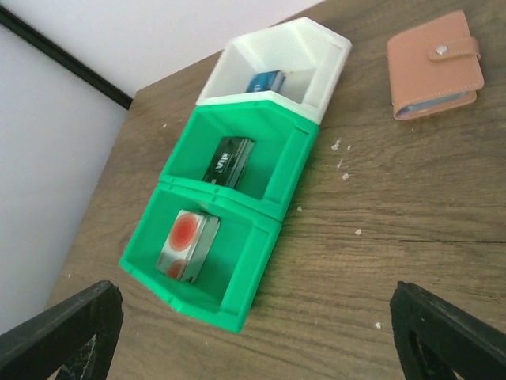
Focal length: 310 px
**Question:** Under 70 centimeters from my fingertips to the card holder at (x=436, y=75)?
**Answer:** yes

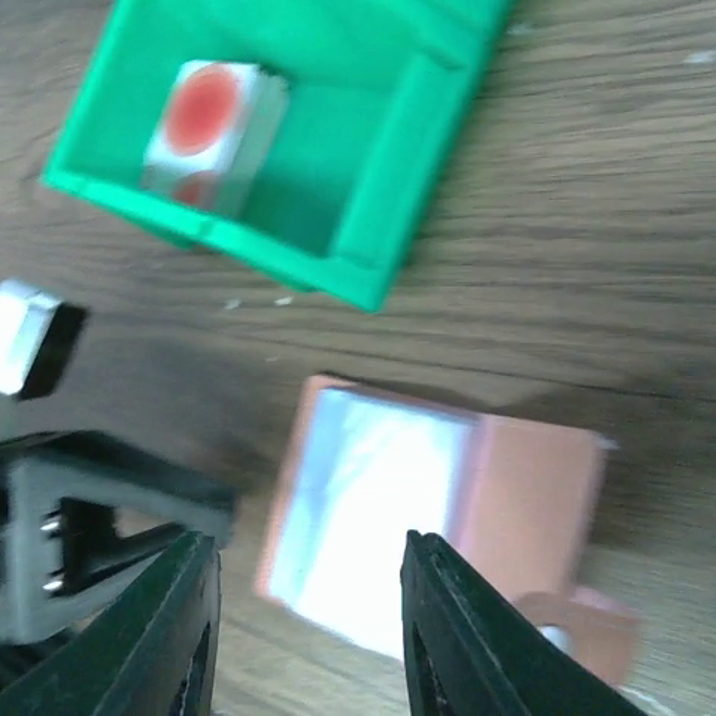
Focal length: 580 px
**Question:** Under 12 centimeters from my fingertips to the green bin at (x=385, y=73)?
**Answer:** no

